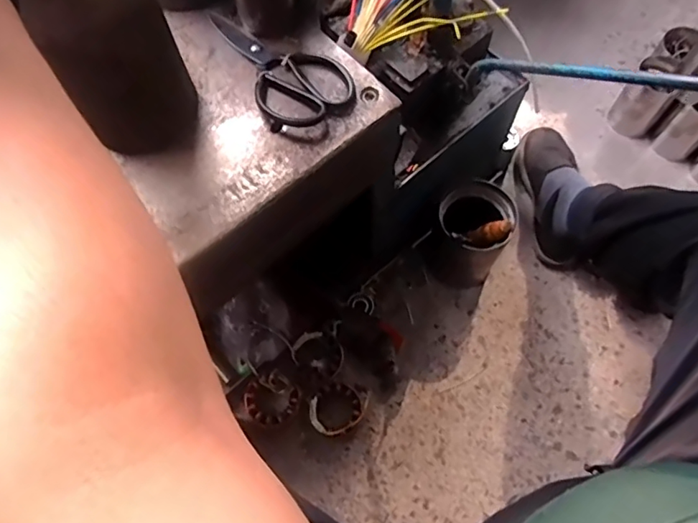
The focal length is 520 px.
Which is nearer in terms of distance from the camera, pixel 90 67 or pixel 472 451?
pixel 90 67

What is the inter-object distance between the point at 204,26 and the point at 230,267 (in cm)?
33.9

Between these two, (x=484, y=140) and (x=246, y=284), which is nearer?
(x=246, y=284)

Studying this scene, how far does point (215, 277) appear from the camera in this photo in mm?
774

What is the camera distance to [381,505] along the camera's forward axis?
79.6 centimetres

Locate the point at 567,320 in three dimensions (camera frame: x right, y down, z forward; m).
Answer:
(0.375, 0.102, 0.897)

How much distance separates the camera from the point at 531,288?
3.022ft

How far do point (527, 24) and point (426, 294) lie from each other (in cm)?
73.5

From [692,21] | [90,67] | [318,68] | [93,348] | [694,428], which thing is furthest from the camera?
[692,21]

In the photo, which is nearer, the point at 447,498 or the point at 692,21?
the point at 447,498

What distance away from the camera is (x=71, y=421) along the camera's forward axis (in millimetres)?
152

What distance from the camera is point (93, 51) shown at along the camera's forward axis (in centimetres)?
39.0

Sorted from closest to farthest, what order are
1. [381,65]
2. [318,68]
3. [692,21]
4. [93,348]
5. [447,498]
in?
[93,348]
[318,68]
[381,65]
[447,498]
[692,21]

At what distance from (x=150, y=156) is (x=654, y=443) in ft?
1.812

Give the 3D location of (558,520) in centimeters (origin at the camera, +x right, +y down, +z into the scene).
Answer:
(14.6, 18.0, 36.4)

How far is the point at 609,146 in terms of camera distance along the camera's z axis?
3.337ft

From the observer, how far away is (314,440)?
82.6 cm

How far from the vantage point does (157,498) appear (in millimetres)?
153

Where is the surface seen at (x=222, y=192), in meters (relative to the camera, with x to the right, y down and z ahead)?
(-0.121, -0.066, 0.503)

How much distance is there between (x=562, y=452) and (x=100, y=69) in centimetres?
80.5

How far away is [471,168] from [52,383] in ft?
3.045

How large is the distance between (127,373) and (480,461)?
2.480 feet

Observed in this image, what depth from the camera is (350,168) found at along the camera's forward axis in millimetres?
811
